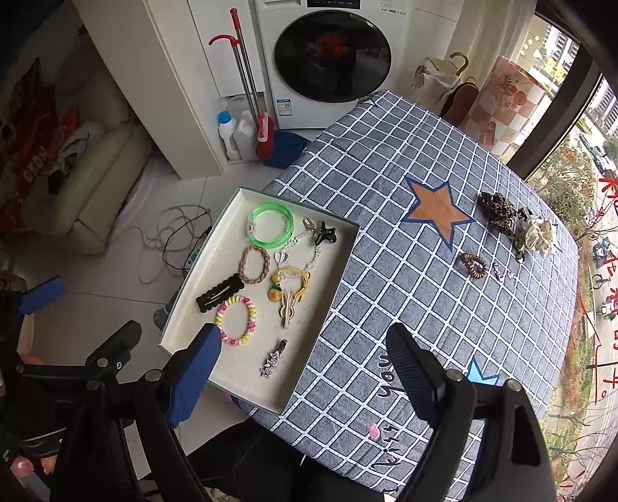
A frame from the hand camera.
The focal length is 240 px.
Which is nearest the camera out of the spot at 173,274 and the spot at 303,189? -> The spot at 303,189 is the nearer one.
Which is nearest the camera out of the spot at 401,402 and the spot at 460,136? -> The spot at 401,402 is the nearer one.
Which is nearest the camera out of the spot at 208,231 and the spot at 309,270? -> The spot at 309,270 is the nearer one.
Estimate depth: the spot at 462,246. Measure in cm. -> Roughly 35.5 centimeters.
